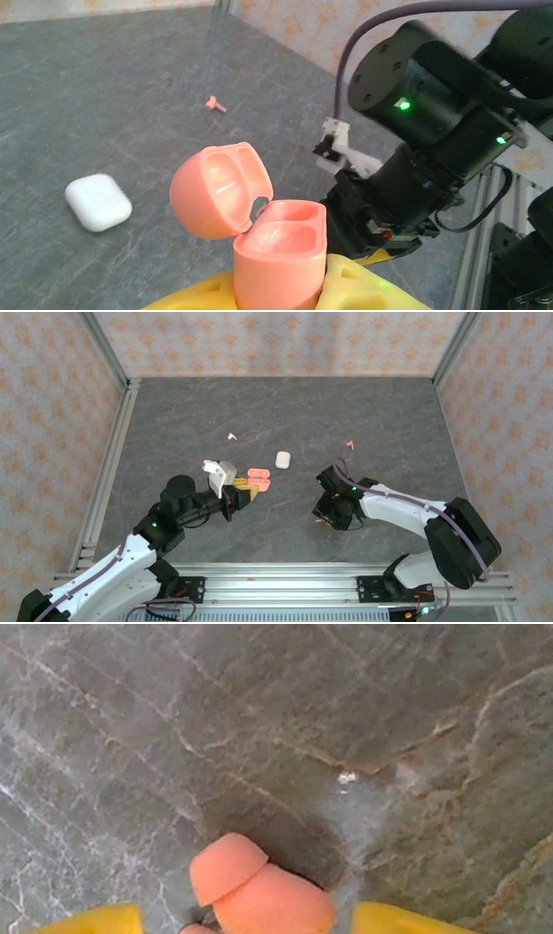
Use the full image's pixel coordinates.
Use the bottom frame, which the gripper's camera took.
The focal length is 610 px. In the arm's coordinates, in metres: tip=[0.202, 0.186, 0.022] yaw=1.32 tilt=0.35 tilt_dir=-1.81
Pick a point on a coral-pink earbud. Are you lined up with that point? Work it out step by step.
Coral-pink earbud: pixel (260, 917)
Spot straight below the gripper: (246, 930)
Error right in the image ≈ 0.002 m
Error up in the image ≈ 0.004 m
Image right, in the arm's axes = (cos(yaw), sin(yaw)) = (cos(1.32), sin(1.32)) = (0.248, 0.969)
Image up, in the arm's axes = (-sin(yaw), cos(yaw)) = (-0.969, 0.248)
Move = error right × image right + error up × image up = 0.002 × (0.248, 0.969) + 0.004 × (-0.969, 0.248) = (-0.003, 0.003) m
New position = tip + move = (0.202, 0.186) + (-0.003, 0.003) = (0.199, 0.189) m
Distance to move = √((-0.003)² + 0.003²) = 0.004 m
Lined up (within 0.02 m)? 0.004 < 0.02, so yes
